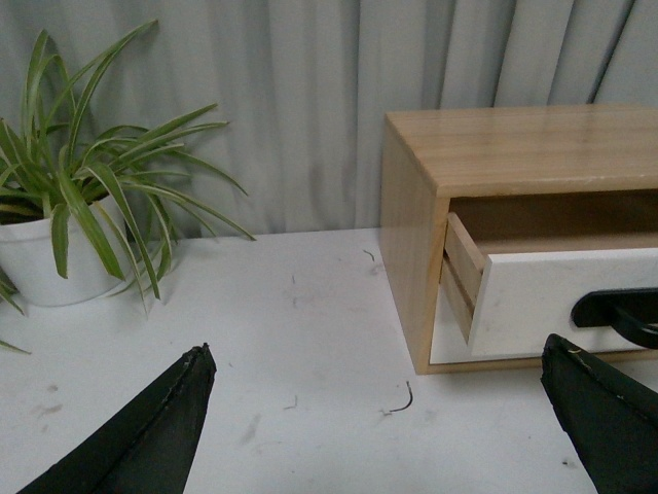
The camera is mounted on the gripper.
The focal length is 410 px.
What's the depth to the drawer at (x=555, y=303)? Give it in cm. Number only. 26.2
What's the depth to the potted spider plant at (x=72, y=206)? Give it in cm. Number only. 44.8
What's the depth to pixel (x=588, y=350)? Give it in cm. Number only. 28.7
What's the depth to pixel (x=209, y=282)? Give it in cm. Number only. 57.4
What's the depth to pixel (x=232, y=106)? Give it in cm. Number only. 57.4
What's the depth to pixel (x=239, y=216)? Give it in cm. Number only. 67.1
